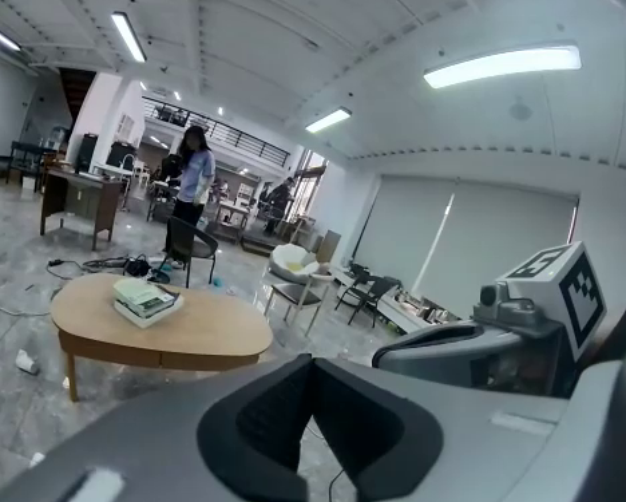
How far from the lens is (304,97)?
9.545 feet

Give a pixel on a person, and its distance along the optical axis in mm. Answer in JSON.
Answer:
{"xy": [194, 174], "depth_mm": 1957}

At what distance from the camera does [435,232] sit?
3.050 m

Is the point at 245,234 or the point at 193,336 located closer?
the point at 193,336

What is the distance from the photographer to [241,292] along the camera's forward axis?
2.279 metres

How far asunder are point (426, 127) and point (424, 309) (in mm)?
2664

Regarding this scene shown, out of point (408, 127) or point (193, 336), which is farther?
point (408, 127)

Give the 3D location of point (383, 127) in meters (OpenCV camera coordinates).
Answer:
(1.172, -2.065, 3.010)

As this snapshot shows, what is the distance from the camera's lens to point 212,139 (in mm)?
4907

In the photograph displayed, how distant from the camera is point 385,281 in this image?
283.2cm

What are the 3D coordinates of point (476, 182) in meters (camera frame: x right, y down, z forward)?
(2.551, -1.085, 2.588)

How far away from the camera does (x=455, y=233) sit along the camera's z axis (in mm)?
2769

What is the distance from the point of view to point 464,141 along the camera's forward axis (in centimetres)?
230.6

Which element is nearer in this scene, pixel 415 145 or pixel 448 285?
pixel 448 285

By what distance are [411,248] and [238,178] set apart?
472.6cm

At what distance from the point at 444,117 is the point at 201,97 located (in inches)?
170.83

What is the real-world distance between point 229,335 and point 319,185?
17.852 feet

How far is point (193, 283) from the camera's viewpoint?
198.9 cm
